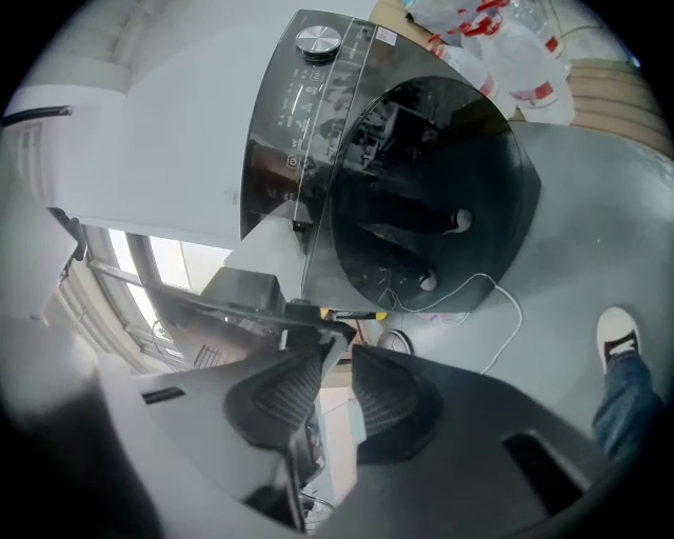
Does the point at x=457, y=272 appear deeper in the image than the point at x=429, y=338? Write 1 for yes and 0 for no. 0
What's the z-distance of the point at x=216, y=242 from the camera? 98.9 centimeters
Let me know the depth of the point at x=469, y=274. 42.8 centimeters
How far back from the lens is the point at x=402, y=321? 96.7 centimeters
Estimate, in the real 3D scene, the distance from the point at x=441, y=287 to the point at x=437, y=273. 5.3 centimeters
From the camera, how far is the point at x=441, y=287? 47.5 centimeters
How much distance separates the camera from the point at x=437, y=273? 49.6 centimeters
